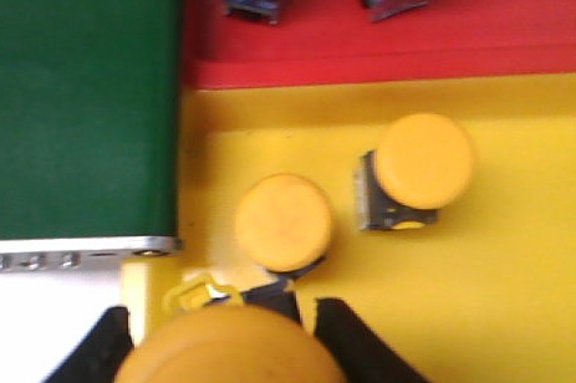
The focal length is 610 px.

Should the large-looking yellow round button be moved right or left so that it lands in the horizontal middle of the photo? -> Left.
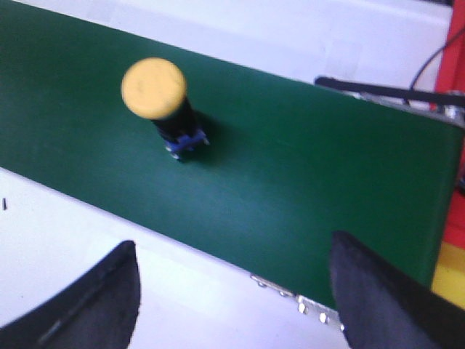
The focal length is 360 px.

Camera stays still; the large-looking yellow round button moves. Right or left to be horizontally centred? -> Right.
